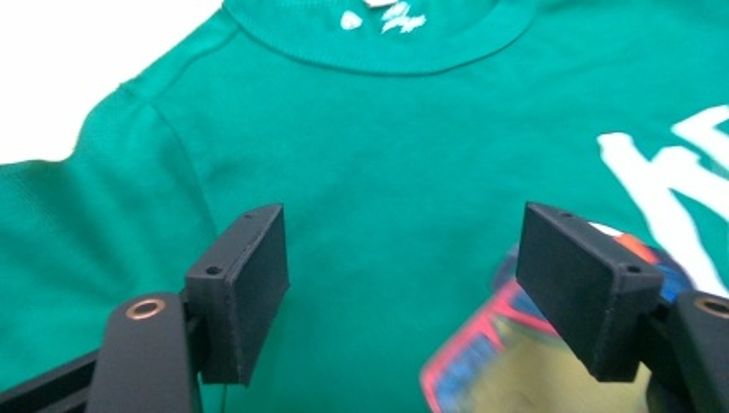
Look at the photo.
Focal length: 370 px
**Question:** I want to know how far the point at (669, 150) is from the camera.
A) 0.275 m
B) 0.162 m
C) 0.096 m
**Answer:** B

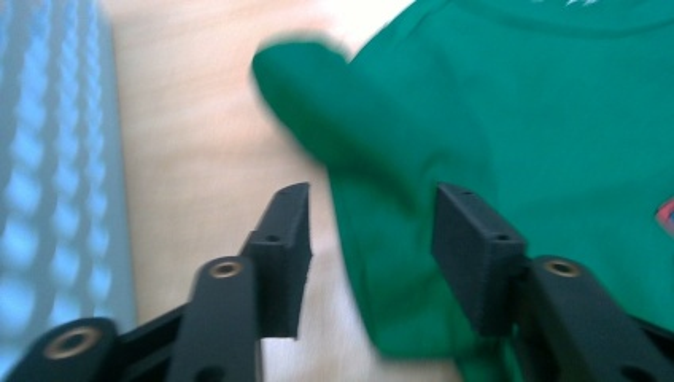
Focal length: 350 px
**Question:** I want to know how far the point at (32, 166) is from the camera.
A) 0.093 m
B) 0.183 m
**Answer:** A

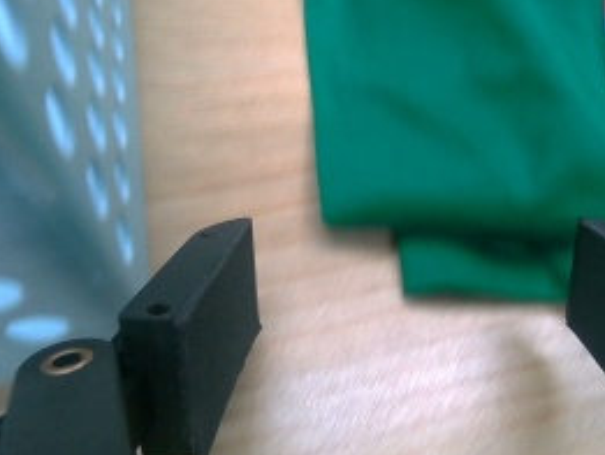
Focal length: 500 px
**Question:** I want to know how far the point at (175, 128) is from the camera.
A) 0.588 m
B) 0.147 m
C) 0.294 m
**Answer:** B

